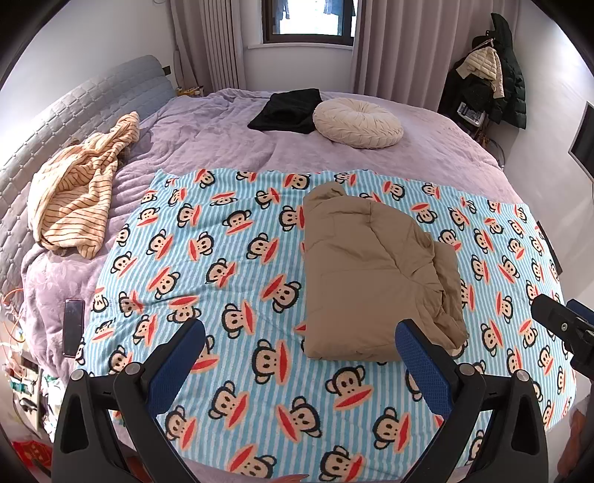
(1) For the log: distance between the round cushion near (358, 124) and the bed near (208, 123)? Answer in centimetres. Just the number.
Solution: 75.9
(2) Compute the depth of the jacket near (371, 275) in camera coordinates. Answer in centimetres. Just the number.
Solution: 38.4
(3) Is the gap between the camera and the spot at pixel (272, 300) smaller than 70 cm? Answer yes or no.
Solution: Yes
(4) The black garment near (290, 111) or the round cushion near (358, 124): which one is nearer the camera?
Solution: round cushion
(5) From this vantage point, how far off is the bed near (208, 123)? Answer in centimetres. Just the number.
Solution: 98.8
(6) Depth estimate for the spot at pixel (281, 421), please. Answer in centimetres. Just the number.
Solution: 31.3
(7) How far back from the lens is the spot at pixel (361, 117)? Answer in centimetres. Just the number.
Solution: 75.1
